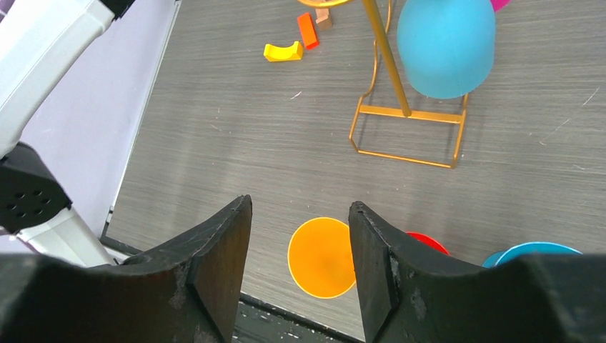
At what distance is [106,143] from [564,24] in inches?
37.27

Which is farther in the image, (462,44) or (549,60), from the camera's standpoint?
(549,60)

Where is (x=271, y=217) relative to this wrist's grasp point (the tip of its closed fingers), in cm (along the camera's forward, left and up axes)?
(40.1, 5.7, -6.3)

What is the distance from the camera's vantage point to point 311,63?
59.1 cm

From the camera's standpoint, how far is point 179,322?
2.59 inches

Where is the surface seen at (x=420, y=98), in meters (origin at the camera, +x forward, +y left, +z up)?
(0.487, -0.183, 0.116)

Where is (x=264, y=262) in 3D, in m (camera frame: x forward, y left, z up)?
(0.535, 0.069, -0.156)

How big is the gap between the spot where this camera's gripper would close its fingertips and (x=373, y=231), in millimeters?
55

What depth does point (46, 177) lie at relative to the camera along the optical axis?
0.313 metres

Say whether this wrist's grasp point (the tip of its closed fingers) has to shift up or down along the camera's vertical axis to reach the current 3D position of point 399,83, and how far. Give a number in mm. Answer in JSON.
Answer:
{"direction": "up", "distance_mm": 121}

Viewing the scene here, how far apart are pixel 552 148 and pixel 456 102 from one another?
13.6cm

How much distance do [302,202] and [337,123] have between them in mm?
149

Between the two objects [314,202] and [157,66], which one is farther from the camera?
[157,66]

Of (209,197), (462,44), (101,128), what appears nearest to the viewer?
(462,44)

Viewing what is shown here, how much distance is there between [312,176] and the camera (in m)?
0.535

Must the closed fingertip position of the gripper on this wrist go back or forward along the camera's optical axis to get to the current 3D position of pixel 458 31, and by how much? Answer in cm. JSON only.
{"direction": "forward", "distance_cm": 7.5}

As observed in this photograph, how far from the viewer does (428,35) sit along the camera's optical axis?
0.235m

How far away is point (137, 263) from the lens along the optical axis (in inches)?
2.86

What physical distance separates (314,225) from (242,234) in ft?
0.723

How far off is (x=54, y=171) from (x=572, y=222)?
94.6 centimetres

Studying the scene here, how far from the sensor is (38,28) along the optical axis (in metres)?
0.266

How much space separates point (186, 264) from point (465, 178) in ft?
1.446

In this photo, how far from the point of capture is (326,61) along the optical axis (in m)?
0.579

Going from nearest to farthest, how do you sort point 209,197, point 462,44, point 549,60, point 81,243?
point 462,44
point 81,243
point 549,60
point 209,197

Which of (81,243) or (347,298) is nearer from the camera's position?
(81,243)

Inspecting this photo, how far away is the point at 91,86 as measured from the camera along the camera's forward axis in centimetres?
73.2

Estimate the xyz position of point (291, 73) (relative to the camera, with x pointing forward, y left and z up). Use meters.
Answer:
(0.607, 0.027, 0.195)
